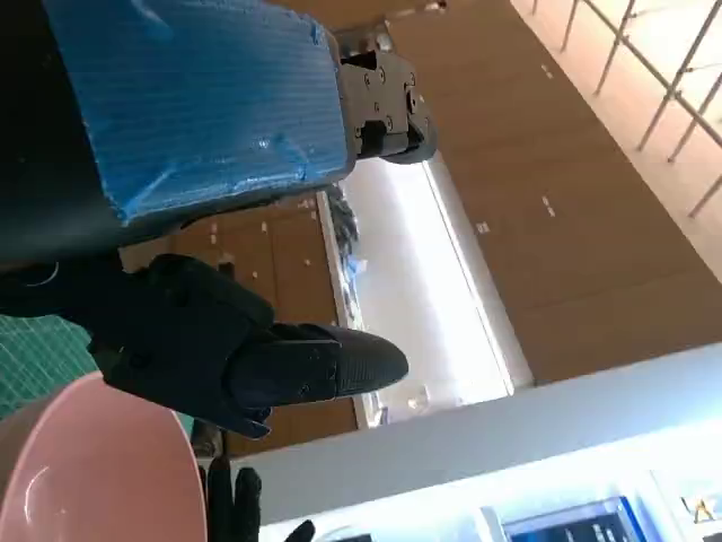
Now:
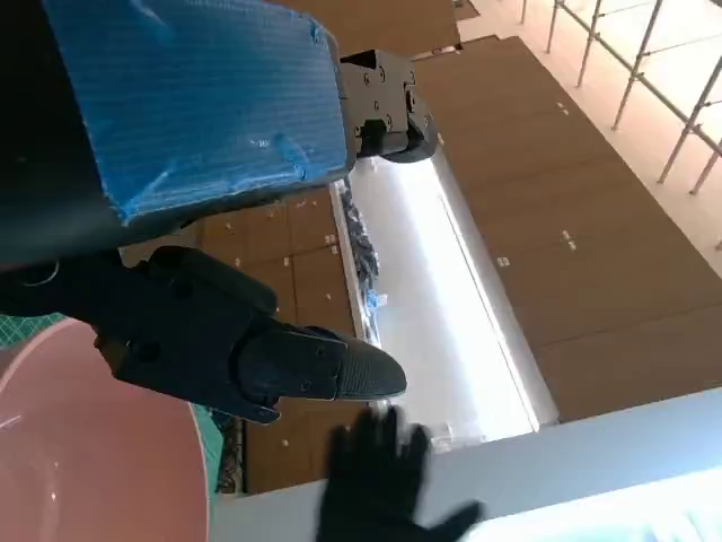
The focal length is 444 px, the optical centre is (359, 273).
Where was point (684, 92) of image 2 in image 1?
[666, 57]
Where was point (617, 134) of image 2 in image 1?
[599, 100]
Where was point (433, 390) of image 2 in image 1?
[412, 354]
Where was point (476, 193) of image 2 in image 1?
[458, 158]
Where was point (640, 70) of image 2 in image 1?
[625, 33]
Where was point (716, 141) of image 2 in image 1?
[696, 108]
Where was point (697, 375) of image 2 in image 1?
[665, 339]
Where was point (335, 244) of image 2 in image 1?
[314, 209]
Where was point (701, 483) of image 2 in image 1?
[664, 441]
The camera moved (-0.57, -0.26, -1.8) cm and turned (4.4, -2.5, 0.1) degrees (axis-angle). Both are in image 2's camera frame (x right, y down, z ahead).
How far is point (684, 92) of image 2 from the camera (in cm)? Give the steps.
Same point in image 1: (666, 57)
Lens distortion: small
With the camera's turn undone = (666, 57) rotated by (-4.4, 2.5, -0.1) degrees = (684, 91)
Parallax in y = 91 - 92 = -1 px, too small to triangulate
Estimated depth ≈ 275.8 cm
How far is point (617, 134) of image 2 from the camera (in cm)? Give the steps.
Same point in image 1: (599, 100)
Lens distortion: small
With the camera's turn undone = (599, 100) rotated by (-4.4, 2.5, -0.1) degrees = (617, 134)
Parallax in x = 617 - 617 = 0 px, too small to triangulate
Estimated depth ≈ 281.1 cm
